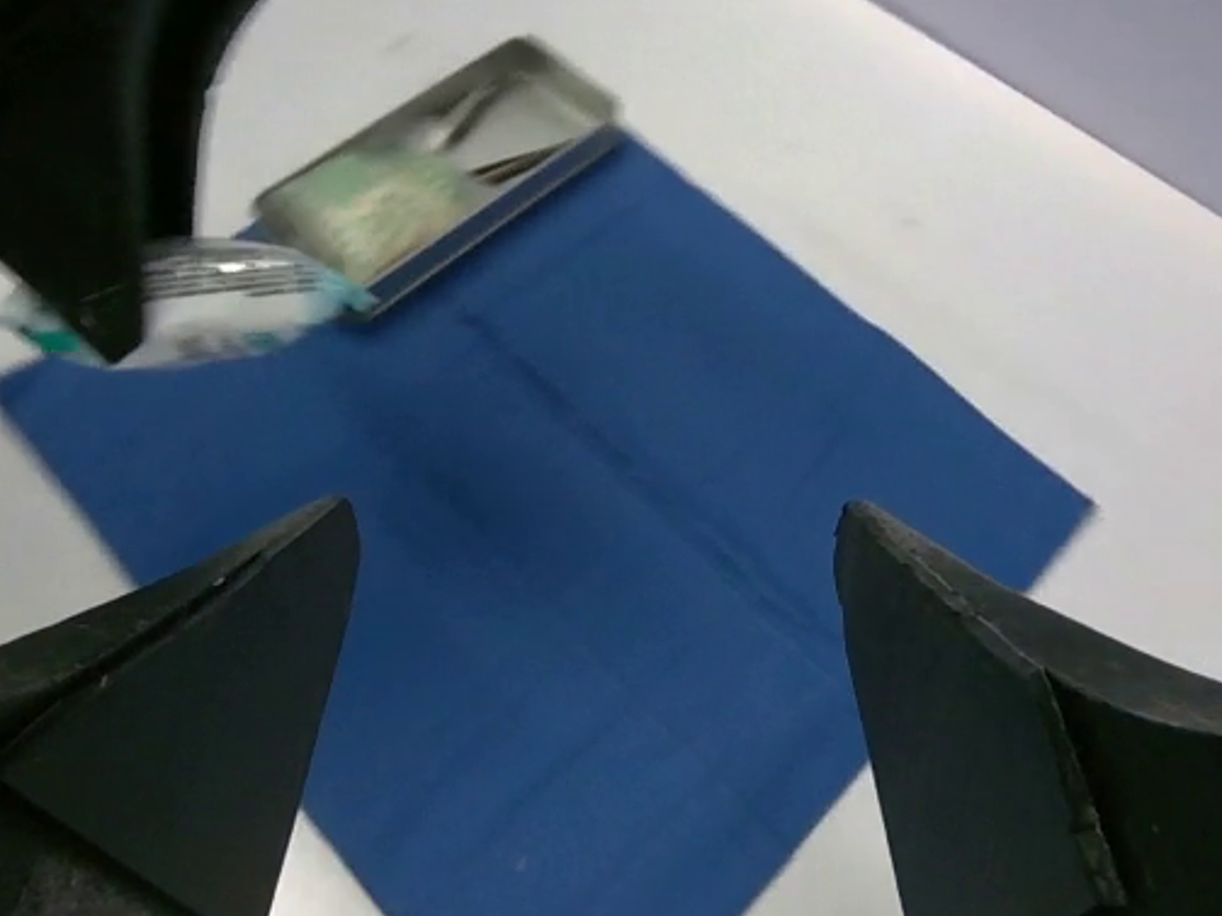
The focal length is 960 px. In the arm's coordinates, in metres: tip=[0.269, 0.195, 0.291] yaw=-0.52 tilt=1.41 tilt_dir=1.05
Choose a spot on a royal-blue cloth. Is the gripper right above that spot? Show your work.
Royal-blue cloth: pixel (601, 440)
Spot straight below the gripper: (617, 803)
Gap right in the image ≈ -0.009 m
Gap up in the image ≈ 0.167 m
Image right, in the arm's axes = (cos(yaw), sin(yaw)) = (cos(-0.52), sin(-0.52)) = (0.868, -0.497)
Image up, in the arm's axes = (-sin(yaw), cos(yaw)) = (0.497, 0.868)
Move = gap right × image right + gap up × image up = -0.009 × (0.868, -0.497) + 0.167 × (0.497, 0.868) = (0.075, 0.149) m
Target = tip + move = (0.269, 0.195) + (0.075, 0.149) = (0.344, 0.344) m
Length of the move = √(0.075² + 0.149²) = 0.167 m
Lined up (within 0.02 m)? 0.167 ≥ 0.02, so no
